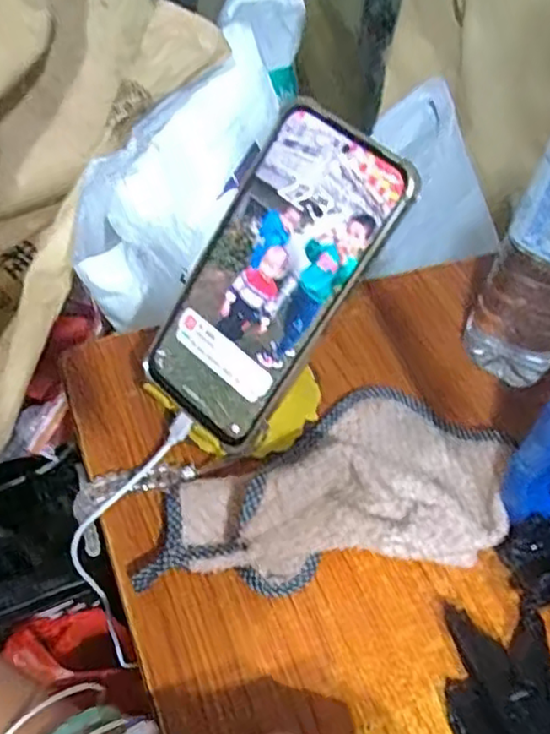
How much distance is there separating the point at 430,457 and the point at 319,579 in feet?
0.35

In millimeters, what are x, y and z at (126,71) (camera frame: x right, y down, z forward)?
(-162, -321, 741)

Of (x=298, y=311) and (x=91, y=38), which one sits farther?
(x=91, y=38)

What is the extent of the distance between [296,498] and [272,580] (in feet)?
0.15

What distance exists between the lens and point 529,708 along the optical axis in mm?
291

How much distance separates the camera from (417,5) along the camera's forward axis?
945mm

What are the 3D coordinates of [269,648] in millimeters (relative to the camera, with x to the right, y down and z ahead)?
(-3, 141, 320)

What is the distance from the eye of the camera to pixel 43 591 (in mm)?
636

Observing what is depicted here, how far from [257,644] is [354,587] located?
60mm

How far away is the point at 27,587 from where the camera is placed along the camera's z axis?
635 millimetres

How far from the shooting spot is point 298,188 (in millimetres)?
332

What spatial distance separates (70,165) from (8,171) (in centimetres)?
7.0

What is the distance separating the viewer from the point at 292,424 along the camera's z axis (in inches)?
15.88

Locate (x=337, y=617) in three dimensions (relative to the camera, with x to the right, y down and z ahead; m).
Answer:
(0.032, 0.129, 0.331)

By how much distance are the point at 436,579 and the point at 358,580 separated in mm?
43

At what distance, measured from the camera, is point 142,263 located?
529 mm

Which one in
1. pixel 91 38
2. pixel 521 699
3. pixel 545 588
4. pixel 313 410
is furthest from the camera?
pixel 91 38

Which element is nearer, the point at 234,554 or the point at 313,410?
the point at 234,554

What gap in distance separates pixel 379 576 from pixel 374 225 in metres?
0.18

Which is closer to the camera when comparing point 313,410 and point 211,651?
point 211,651

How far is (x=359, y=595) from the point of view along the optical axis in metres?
0.34

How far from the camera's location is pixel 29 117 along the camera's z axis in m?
0.76

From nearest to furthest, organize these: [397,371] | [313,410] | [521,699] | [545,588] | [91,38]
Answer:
[521,699]
[545,588]
[313,410]
[397,371]
[91,38]
